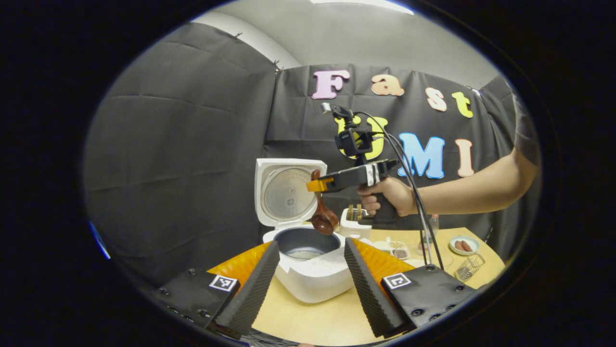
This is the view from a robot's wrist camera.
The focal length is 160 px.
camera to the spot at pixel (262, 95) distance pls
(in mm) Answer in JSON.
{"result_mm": 993}
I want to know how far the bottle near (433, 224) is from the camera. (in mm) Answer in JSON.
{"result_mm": 464}
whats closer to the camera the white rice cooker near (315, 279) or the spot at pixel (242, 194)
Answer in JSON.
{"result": "white rice cooker near (315, 279)"}
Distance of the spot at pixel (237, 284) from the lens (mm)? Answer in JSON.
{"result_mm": 62}
